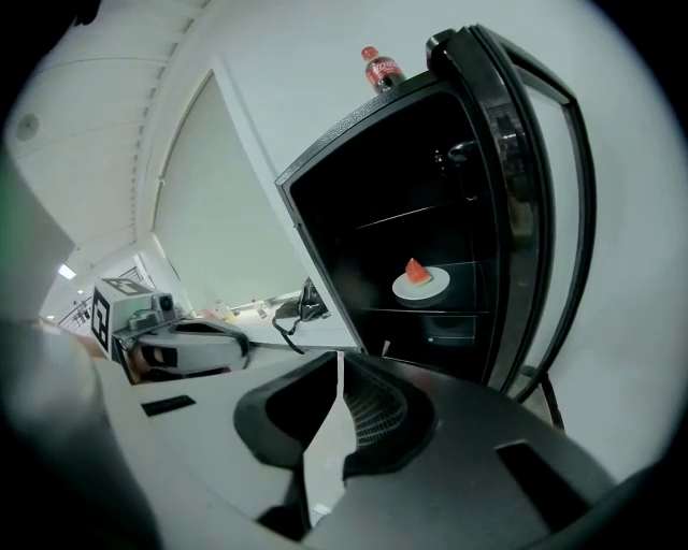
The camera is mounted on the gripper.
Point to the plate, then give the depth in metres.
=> x=421, y=284, 0.420 m
